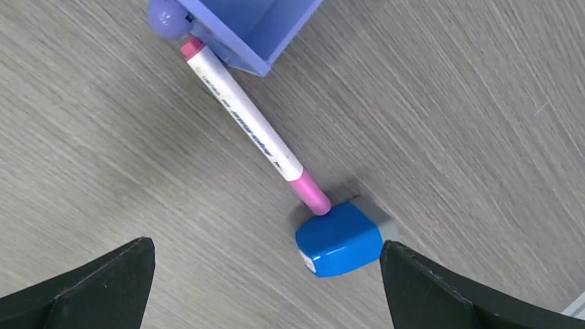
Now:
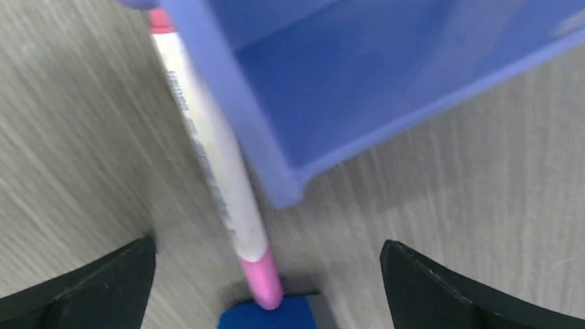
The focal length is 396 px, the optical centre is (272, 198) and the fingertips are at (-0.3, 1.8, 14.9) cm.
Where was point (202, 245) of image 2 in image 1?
[263, 185]
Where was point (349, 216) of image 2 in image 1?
[349, 129]
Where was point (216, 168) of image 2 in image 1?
[249, 122]
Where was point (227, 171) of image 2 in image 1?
[256, 123]
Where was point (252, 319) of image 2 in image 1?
[318, 225]
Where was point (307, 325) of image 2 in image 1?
[356, 215]
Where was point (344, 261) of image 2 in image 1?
[364, 164]
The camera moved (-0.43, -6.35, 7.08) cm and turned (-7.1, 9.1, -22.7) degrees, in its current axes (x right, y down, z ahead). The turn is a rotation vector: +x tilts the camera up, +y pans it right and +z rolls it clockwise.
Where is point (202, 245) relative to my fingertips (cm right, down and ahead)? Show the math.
Same point in image 1: (263, 185)
Lens distortion: small
Without the rotation = (263, 185) rotated by (7.1, -9.1, 22.7) degrees = (216, 121)
Parallax in y = 121 − 245 = -124 px
Pixels from centre = 121 − 198 = -77 px
Depth = (focal length × move down − pixels from centre × move ahead) ÷ parallax = (396 × (-6.35) − (-77) × 7.08) ÷ (-124) = (-2514.6 − (-545.16)) ÷ (-124) = -1969.44 ÷ (-124) = 15.9 cm
Right of the camera = (x − centre x) × depth ÷ focal length = (202 − 272) × 15.9 ÷ 396 = -2.8 cm
Down from the camera = (y − centre y) × depth ÷ focal length = (245 − 198) × 15.9 ÷ 396 = 1.9 cm
Offset = (right, down, depth) − fingertips = (-2.8, 1.9, 15.9) − (-0.3, 1.8, 14.9) = (-2.5, 0.1, 1.0) cm
If I closed now, would that point be between the fingertips? maybe
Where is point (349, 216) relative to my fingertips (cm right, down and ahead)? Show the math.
Same point in image 1: (349, 129)
Lens distortion: small
Without the rotation = (349, 129) rotated by (7.1, -9.1, 22.7) degrees = (318, 104)
Parallax in y = 104 − 216 = -112 px
Pixels from centre = 104 − 198 = -94 px
Depth = (focal length × move down − pixels from centre × move ahead) ÷ parallax = (396 × (-6.35) − (-94) × 7.08) ÷ (-112) = (-2514.6 − (-665.52)) ÷ (-112) = -1849.08 ÷ (-112) = 16.5 cm
Right of the camera = (x − centre x) × depth ÷ focal length = (349 − 272) × 16.5 ÷ 396 = 3.2 cm
Down from the camera = (y − centre y) × depth ÷ focal length = (216 − 198) × 16.5 ÷ 396 = 0.8 cm
Offset = (right, down, depth) − fingertips = (3.2, 0.8, 16.5) − (-0.3, 1.8, 14.9) = (3.5, -1.0, 1.6) cm
If I closed now, would that point be between the fingertips? no
